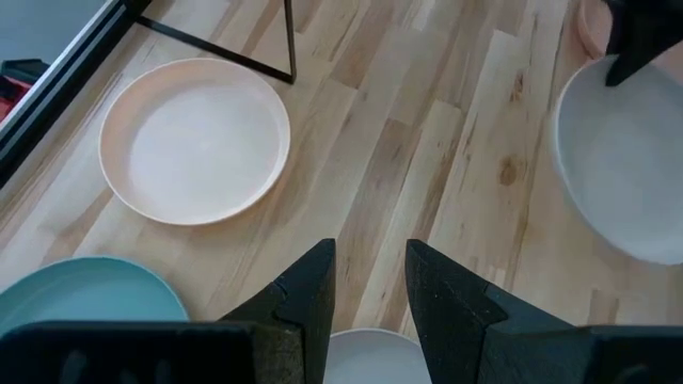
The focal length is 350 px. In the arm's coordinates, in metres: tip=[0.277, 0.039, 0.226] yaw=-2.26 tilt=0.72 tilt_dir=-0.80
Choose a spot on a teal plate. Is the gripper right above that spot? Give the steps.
Teal plate: pixel (86, 293)
Where the gripper would land: (332, 303)
Error right in the image ≈ -0.223 m
Error up in the image ≈ 0.005 m
Image right, in the arm's axes = (cos(yaw), sin(yaw)) = (cos(-2.26), sin(-2.26)) = (-0.636, -0.772)
Image up, in the arm's axes = (-sin(yaw), cos(yaw)) = (0.772, -0.636)
Move = error right · image right + error up · image up = -0.223 · (-0.636, -0.772) + 0.005 · (0.772, -0.636) = (0.146, 0.169) m
Target = tip + move = (0.277, 0.039) + (0.146, 0.169) = (0.423, 0.208) m
Length of the move = √(0.146² + 0.169²) = 0.223 m
Lined up (within 0.02 m)? 0.223 ≥ 0.02, so no
